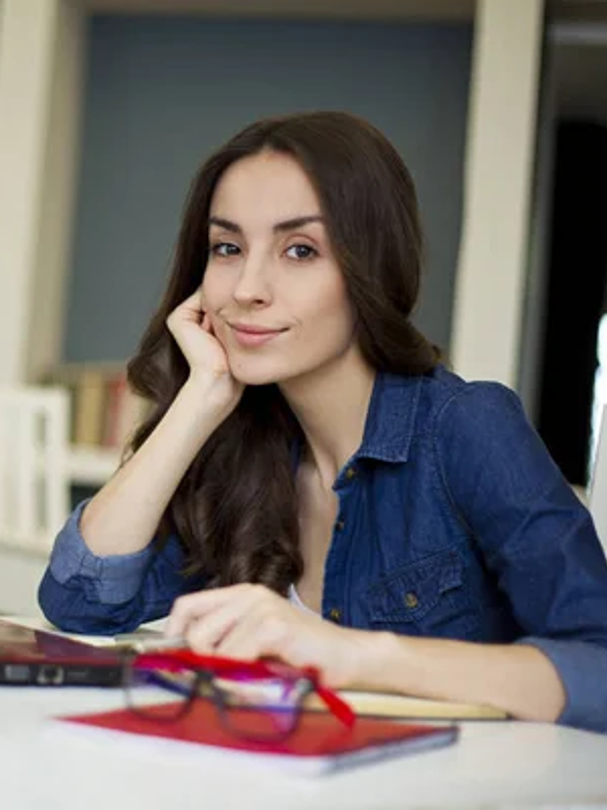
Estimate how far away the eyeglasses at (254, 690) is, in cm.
87.4
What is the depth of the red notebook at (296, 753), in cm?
79.0
